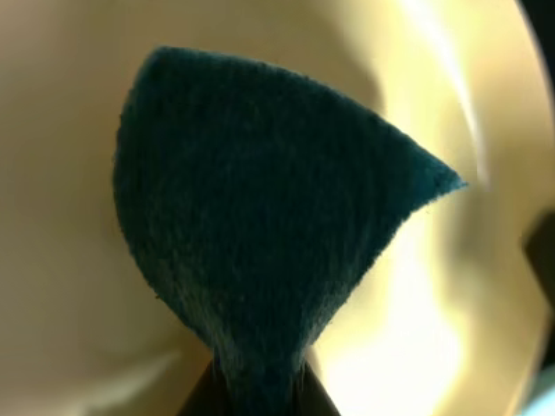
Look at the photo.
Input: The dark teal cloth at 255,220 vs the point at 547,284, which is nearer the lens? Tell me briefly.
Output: That would be the dark teal cloth at 255,220.
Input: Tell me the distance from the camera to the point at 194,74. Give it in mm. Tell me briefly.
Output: It's 76 mm away.
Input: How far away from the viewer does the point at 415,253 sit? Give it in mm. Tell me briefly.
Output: Around 132 mm.
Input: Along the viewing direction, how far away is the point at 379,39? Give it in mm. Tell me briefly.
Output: Maybe 116 mm.
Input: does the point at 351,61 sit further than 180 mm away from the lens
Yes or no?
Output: No
